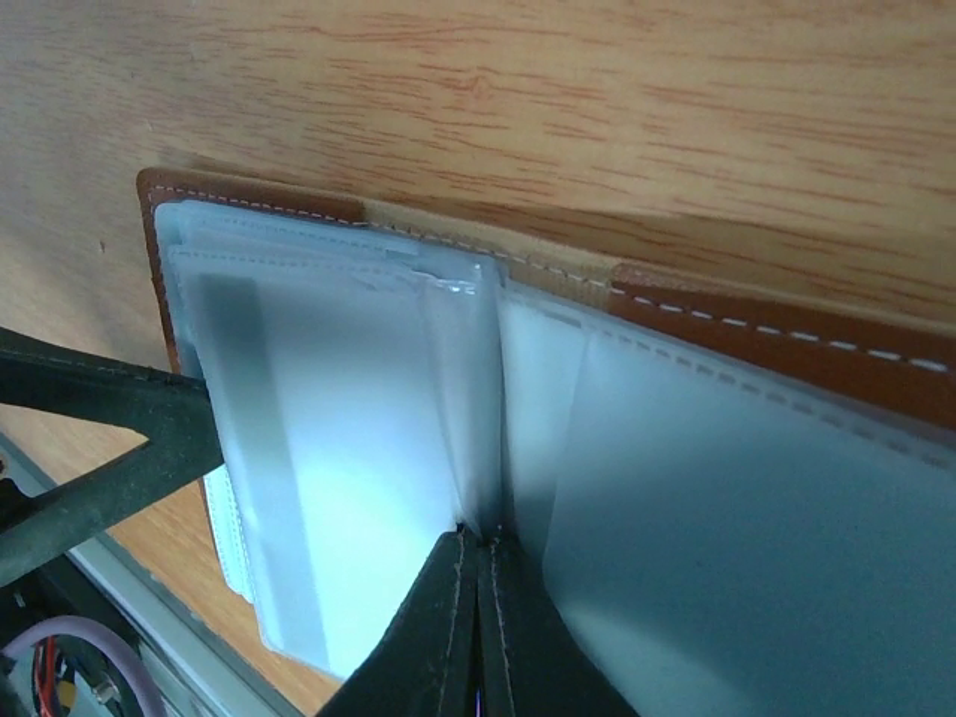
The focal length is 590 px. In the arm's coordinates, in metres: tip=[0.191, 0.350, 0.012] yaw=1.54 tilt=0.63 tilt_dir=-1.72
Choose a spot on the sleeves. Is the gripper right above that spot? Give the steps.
Sleeves: pixel (344, 433)
Going straight down, the gripper lands at: (491, 548)
Gap right in the image: about -0.021 m
Gap up in the image: about 0.020 m
Image right, in the arm's axes = (cos(yaw), sin(yaw)) = (cos(1.54), sin(1.54)) = (0.031, 1.000)
Image up, in the arm's axes = (-sin(yaw), cos(yaw)) = (-1.000, 0.031)
Move = gap right * image right + gap up * image up = -0.021 * (0.031, 1.000) + 0.020 * (-1.000, 0.031) = (-0.021, -0.020) m
Target = tip + move = (0.191, 0.350) + (-0.021, -0.020) = (0.170, 0.330) m
Distance to move = sqrt((-0.021)^2 + (-0.020)^2) = 0.029 m
Lined up (within 0.02 m)? 0.029 >= 0.02, so no
